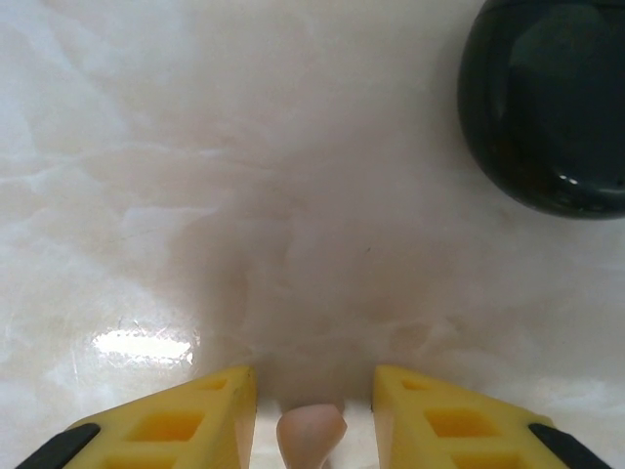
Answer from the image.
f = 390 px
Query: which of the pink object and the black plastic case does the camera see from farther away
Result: pink object
